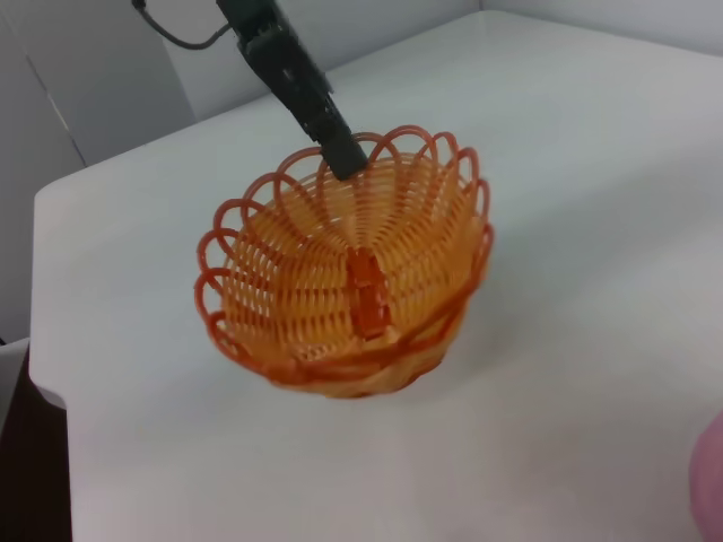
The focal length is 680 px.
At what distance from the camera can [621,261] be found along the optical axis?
38.9 cm

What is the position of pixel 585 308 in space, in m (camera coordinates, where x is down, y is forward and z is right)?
(0.019, 0.365, 0.115)

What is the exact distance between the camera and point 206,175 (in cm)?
67.3

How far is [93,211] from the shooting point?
67.1 cm

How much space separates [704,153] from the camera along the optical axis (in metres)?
0.461

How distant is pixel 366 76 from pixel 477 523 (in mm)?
621

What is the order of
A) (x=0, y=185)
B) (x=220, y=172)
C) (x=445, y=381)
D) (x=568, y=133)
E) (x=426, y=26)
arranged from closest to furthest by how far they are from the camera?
1. (x=445, y=381)
2. (x=568, y=133)
3. (x=220, y=172)
4. (x=426, y=26)
5. (x=0, y=185)

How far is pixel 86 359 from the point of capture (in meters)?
0.453

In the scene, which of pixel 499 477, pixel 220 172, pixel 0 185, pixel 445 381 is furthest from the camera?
pixel 0 185

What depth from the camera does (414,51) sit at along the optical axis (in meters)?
0.832

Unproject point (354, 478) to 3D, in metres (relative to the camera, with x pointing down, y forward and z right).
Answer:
(0.093, 0.311, -0.007)

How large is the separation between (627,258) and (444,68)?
1.385ft

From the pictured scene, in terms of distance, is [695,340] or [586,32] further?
[586,32]

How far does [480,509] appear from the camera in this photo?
0.919 feet

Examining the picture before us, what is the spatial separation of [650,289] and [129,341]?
32.4cm

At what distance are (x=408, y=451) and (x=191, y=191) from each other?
413mm

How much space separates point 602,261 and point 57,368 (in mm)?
351

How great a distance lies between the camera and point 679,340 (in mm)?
329

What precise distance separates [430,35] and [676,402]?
26.50 inches

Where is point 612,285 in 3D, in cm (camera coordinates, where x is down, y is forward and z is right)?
(0.7, 37.4, 13.3)

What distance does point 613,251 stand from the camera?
399 mm

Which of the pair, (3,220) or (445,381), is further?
(3,220)

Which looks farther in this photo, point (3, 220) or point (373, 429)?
point (3, 220)
